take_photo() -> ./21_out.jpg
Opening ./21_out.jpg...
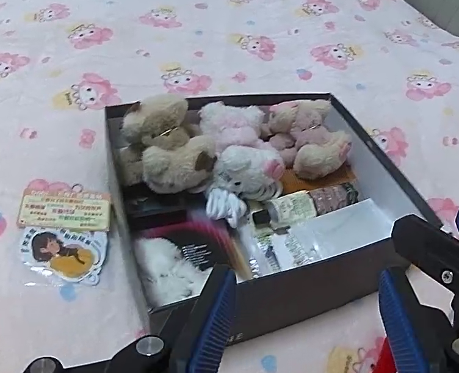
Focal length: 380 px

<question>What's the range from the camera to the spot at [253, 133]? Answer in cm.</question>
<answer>38.2 centimetres</answer>
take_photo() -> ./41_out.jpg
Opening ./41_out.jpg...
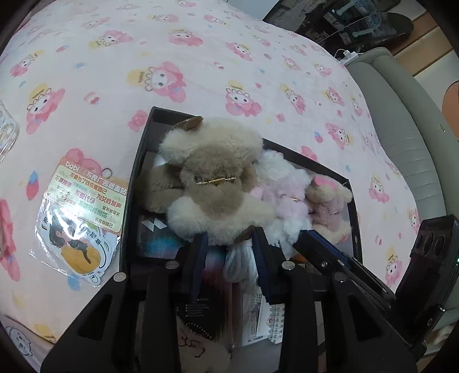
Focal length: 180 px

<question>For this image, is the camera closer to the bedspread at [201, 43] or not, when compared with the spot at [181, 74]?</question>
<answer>No</answer>
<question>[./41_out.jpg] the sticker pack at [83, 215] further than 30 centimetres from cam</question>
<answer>No</answer>
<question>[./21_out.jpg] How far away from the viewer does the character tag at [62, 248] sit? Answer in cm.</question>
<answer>35.8 centimetres</answer>
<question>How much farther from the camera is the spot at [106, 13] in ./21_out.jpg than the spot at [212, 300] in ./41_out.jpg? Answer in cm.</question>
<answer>51.5 centimetres</answer>
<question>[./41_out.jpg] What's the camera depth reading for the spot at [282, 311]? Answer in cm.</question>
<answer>16.4 centimetres</answer>
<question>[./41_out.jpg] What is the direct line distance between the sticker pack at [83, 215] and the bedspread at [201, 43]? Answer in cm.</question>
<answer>40.1 centimetres</answer>
